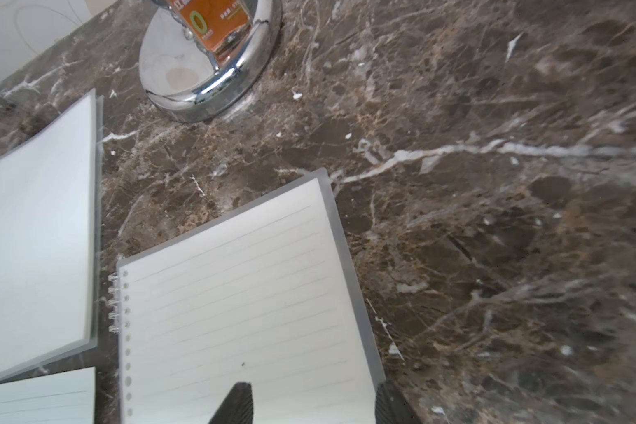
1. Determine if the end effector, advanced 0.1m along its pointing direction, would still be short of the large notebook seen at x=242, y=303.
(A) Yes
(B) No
B
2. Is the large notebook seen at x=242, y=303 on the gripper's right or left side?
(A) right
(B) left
B
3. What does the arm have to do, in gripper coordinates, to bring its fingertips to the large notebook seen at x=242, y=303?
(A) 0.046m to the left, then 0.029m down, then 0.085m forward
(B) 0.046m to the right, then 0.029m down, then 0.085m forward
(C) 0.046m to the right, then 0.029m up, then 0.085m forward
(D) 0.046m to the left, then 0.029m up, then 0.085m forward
A
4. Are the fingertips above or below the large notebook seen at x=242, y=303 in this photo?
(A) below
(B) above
A
